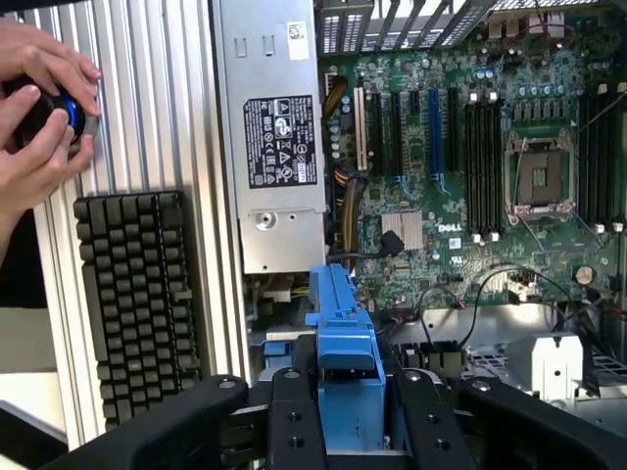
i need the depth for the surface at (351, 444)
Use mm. around 114 millimetres
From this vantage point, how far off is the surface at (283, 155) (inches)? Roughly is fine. around 11 inches
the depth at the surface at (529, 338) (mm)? around 376 millimetres
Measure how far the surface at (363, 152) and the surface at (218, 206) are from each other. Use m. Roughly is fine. around 0.18 metres
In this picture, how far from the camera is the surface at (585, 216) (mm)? around 429 millimetres
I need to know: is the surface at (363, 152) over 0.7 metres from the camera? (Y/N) N
